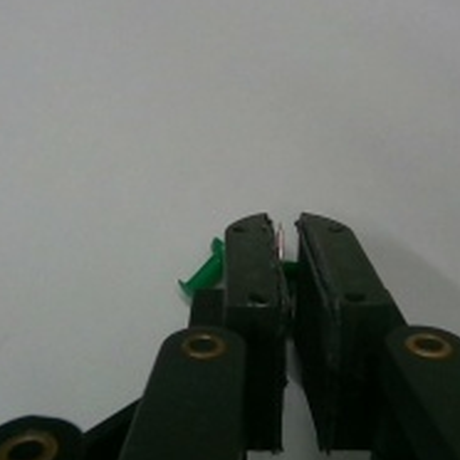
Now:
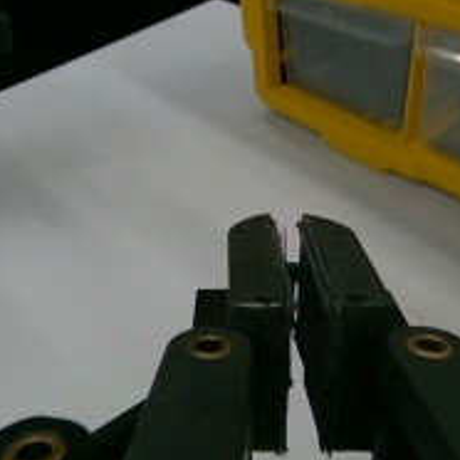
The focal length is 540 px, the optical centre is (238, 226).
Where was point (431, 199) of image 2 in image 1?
out of view
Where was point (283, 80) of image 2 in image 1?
out of view
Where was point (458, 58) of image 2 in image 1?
out of view
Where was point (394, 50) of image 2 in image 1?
out of view
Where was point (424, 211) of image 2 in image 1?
out of view
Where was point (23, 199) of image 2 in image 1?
out of view
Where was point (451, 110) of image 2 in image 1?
out of view
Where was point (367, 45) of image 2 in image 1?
out of view
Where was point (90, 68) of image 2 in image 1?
out of view
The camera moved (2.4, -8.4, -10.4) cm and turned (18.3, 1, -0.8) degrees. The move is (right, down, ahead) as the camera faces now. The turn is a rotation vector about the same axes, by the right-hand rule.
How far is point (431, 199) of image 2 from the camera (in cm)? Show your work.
In image 1: out of view, so can't triangulate
Depth by eye ≈ 34.2 cm
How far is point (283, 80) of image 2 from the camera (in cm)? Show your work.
In image 1: out of view, so can't triangulate
Depth by eye ≈ 42.1 cm
